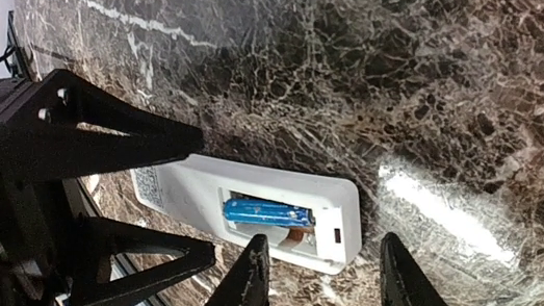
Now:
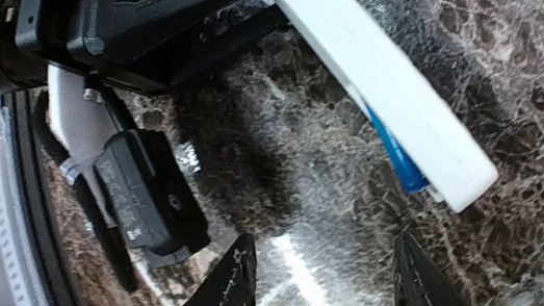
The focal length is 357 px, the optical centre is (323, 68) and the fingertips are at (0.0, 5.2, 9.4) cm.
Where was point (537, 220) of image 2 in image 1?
[445, 137]
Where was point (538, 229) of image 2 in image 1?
[451, 147]
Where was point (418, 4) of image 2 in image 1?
out of view
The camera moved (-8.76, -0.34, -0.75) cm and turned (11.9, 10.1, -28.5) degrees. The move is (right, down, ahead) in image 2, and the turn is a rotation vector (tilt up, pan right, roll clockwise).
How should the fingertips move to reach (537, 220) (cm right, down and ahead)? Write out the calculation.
Match in image 1: (445, 137)
Lens distortion: too large to triangulate
Estimated depth: about 11.9 cm
Right of the camera: about 8.8 cm
Down from the camera: about 6.2 cm
From the fingertips = (right, down, depth) - fingertips = (8.8, 6.2, 11.9) - (0.0, 5.2, 9.4) = (8.8, 1.0, 2.5) cm
Between the fingers? no
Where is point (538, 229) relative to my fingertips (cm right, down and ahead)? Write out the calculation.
Match in image 1: (451, 147)
Lens distortion: too large to triangulate
Estimated depth: about 11.8 cm
Right of the camera: about 8.8 cm
Down from the camera: about 6.6 cm
From the fingertips = (right, down, depth) - fingertips = (8.8, 6.6, 11.8) - (0.0, 5.2, 9.4) = (8.8, 1.4, 2.4) cm
Between the fingers? no
